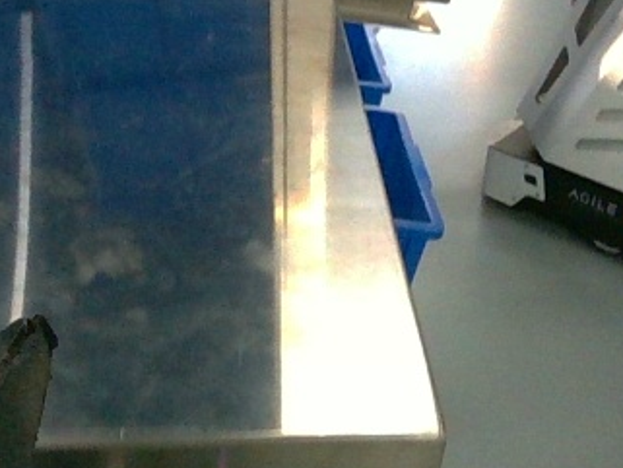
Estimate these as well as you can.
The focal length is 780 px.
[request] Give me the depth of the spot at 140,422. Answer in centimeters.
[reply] Looks like 25.2 centimeters.
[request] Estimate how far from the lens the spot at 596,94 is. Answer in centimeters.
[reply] I'd estimate 155.2 centimeters.
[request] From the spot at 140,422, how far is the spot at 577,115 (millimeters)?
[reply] Roughly 1500 millimeters in a straight line.
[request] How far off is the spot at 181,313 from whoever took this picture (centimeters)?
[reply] The depth is 29.5 centimeters.
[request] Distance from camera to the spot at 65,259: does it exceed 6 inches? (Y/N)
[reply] Y
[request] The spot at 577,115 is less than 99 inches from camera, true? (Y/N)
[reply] Y
